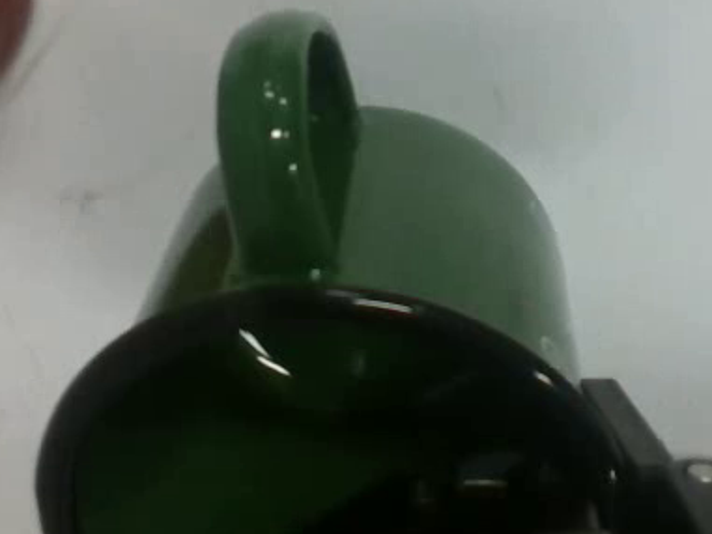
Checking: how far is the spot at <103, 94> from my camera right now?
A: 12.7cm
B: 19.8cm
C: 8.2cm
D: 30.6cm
D
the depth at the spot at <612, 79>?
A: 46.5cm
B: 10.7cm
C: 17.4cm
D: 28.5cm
D
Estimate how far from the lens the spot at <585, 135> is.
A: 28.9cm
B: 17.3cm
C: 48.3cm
A
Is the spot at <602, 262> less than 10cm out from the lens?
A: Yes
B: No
B
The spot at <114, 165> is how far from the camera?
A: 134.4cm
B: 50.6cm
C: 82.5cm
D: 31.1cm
D
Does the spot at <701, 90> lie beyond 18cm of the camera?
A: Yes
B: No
A
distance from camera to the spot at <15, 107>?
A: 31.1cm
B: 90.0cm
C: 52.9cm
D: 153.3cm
A
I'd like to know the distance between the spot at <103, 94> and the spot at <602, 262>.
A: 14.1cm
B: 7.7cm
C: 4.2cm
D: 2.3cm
A
